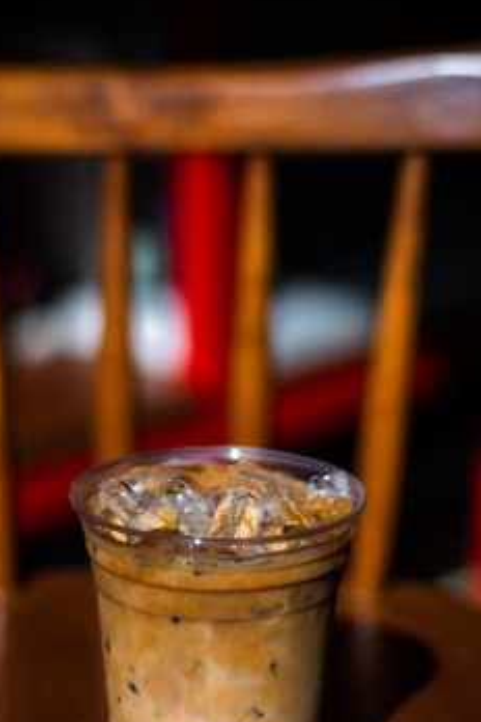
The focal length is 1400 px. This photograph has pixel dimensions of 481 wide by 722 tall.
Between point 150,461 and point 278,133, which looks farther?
point 278,133

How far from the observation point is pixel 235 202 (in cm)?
186

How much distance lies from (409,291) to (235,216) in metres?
0.87

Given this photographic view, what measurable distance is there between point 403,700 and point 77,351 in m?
1.32

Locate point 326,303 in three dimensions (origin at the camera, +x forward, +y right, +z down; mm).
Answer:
(2196, 135, -90)

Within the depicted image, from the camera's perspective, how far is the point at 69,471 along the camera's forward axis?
68.1 inches

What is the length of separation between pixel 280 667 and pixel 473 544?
2074 millimetres

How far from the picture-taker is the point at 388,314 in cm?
102

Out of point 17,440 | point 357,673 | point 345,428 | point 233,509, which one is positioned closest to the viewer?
point 233,509

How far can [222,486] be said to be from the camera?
630 millimetres

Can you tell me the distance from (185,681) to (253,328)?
1.67ft

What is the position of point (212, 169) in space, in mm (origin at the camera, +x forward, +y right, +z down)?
(1828, -37, -252)

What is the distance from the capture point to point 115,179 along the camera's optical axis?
104 cm

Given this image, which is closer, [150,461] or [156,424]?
[150,461]

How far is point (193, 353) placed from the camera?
191 centimetres

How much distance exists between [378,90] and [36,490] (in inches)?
33.2

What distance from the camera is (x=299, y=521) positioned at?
0.59 m

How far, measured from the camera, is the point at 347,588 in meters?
1.01

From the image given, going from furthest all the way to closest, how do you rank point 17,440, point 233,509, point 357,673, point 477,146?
point 17,440, point 477,146, point 357,673, point 233,509

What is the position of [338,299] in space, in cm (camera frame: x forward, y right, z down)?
(222, 16, -10)

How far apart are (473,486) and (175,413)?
1205mm

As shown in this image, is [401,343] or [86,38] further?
[86,38]

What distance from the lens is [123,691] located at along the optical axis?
0.61 metres
